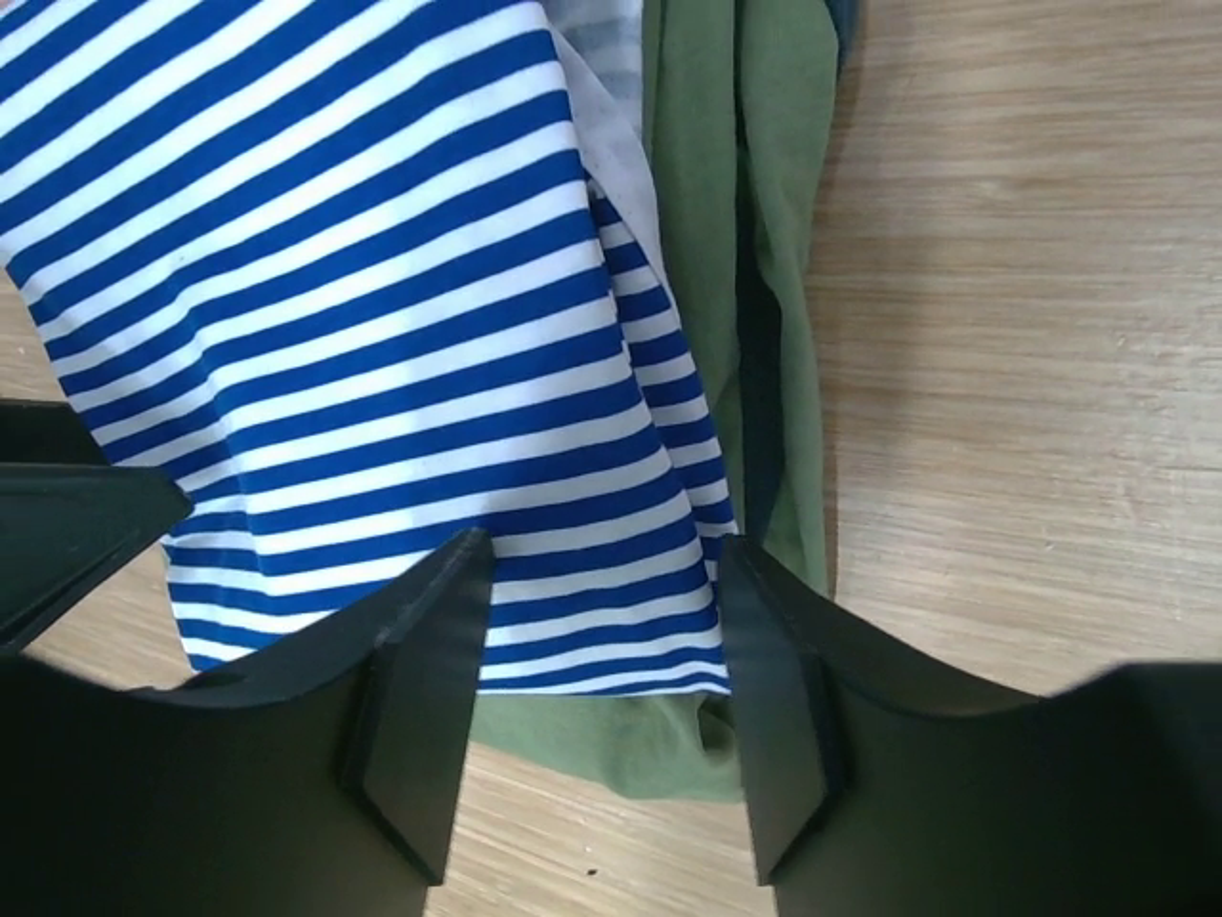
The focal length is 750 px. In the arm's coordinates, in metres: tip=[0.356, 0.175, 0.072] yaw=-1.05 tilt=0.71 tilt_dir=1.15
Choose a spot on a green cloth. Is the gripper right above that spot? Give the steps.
Green cloth: pixel (646, 746)
Where the gripper would land: (599, 548)
Offset right in the picture ≈ -0.001 m
Offset up in the picture ≈ -0.071 m
Picture right, in the arm's axes = (cos(yaw), sin(yaw)) = (cos(-1.05), sin(-1.05)) = (0.498, -0.867)
Picture up, in the arm's axes = (-sin(yaw), cos(yaw)) = (0.867, 0.498)
Move = offset right · picture right + offset up · picture up = -0.001 · (0.498, -0.867) + (-0.071) · (0.867, 0.498) = (-0.062, -0.034) m
New position = tip + move = (0.356, 0.175) + (-0.062, -0.034) = (0.294, 0.141) m
Distance to move = √((-0.062)² + (-0.034)²) = 0.071 m
Lined up (within 0.02 m)? 0.071 ≥ 0.02, so no
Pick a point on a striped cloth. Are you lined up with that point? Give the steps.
Striped cloth: pixel (316, 256)
Where the gripper would land: (599, 548)
Offset right in the picture ≈ -0.056 m
Offset up in the picture ≈ 0.055 m
Picture right, in the arm's axes = (cos(yaw), sin(yaw)) = (cos(-1.05), sin(-1.05)) = (0.498, -0.867)
Picture up, in the arm's axes = (-sin(yaw), cos(yaw)) = (0.867, 0.498)
Move = offset right · picture right + offset up · picture up = -0.056 · (0.498, -0.867) + 0.055 · (0.867, 0.498) = (0.020, 0.076) m
New position = tip + move = (0.356, 0.175) + (0.020, 0.076) = (0.376, 0.251) m
Distance to move = √(0.020² + 0.076²) = 0.079 m
Lined up (within 0.02 m)? 0.079 ≥ 0.02, so no
